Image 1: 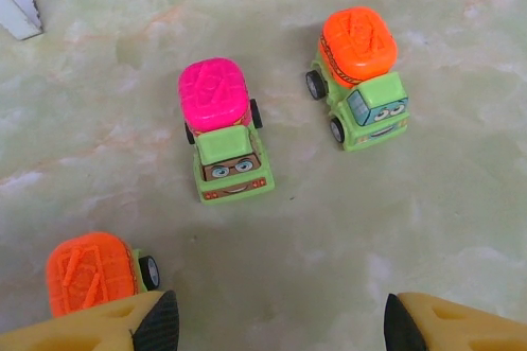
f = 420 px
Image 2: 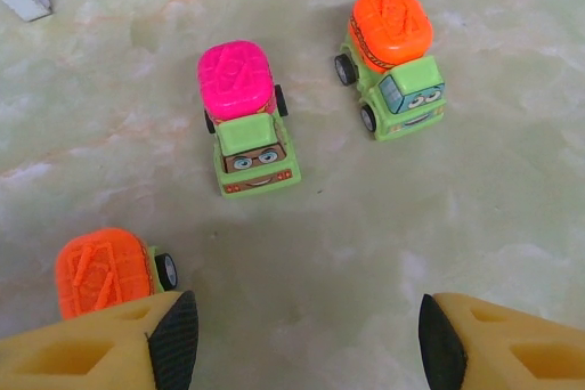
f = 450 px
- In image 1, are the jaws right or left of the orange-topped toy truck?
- Right.
